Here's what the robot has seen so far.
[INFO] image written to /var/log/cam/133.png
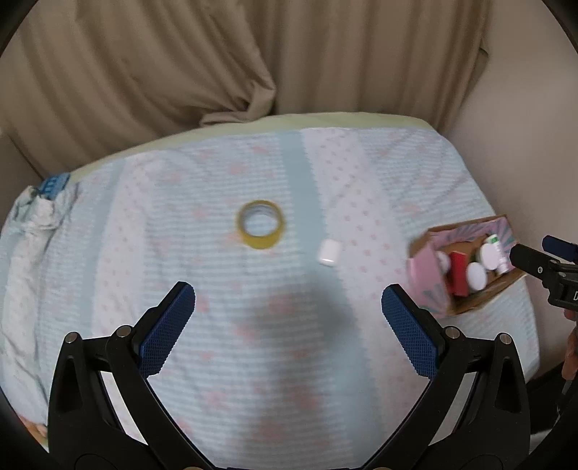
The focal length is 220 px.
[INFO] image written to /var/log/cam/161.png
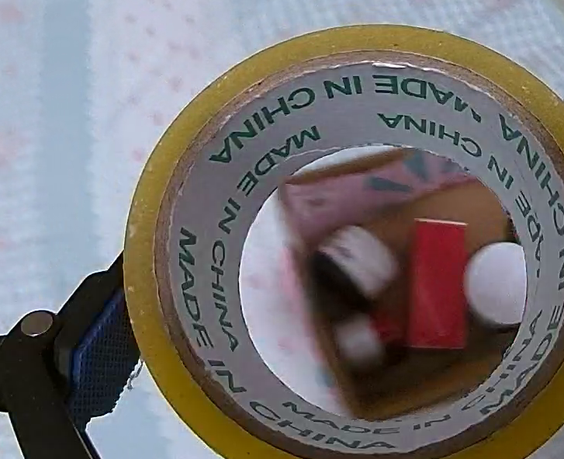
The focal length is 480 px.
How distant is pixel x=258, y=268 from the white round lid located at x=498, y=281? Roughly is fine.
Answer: About 7 in.
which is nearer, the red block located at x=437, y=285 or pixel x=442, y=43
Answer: Pixel x=442, y=43.
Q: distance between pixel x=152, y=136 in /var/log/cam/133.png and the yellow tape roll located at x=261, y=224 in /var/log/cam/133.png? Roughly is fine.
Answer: About 25 in.
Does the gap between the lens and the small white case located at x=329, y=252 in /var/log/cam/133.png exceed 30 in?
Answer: Nope.
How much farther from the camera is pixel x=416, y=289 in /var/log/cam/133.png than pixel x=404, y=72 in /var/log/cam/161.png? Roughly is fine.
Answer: 12 in.
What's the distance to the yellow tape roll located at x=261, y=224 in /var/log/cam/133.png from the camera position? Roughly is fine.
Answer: About 18 in.
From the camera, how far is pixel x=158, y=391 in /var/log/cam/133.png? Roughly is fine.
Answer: About 11 in.
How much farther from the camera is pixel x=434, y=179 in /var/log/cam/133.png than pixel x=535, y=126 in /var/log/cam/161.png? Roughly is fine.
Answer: 18 in.
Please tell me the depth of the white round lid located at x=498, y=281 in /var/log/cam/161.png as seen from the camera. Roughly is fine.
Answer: About 13 in.
